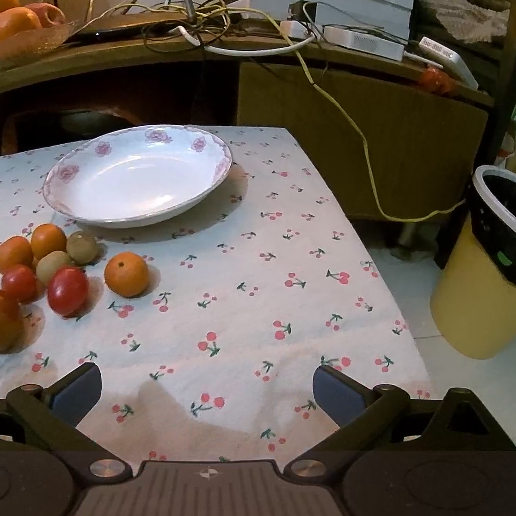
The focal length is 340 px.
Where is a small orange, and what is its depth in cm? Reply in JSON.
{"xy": [127, 270], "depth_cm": 22.6}
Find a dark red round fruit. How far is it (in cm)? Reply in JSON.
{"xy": [68, 287], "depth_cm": 21.8}
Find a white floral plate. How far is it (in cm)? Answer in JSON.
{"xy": [142, 175], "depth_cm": 34.0}
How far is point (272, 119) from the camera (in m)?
0.430
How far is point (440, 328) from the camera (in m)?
0.539
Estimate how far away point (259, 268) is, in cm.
25.2
